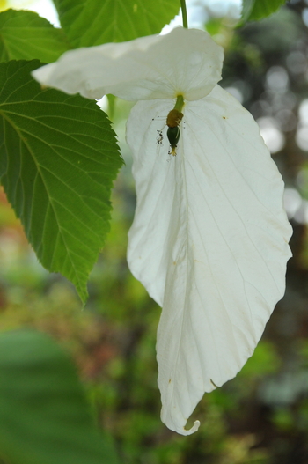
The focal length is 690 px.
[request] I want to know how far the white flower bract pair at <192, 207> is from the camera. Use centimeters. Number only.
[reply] 29.7
